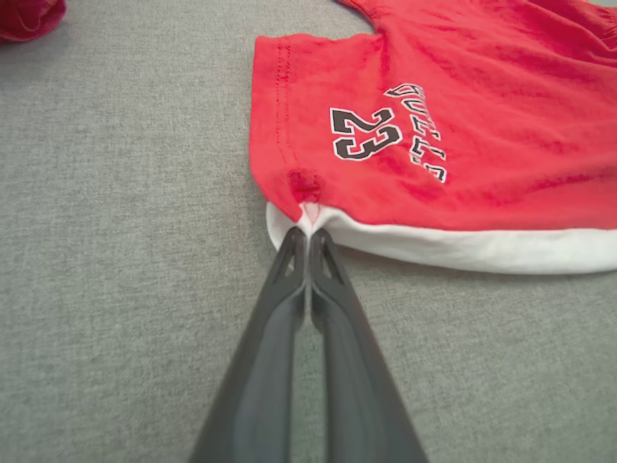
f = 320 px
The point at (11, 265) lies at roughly 3.7 in from the camera.
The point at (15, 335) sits 3.4 in from the camera.
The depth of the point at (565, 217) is 5.6 in.
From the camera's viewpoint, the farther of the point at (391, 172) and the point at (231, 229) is the point at (391, 172).
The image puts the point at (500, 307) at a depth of 4.8 in.
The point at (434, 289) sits 4.8 in from the camera.
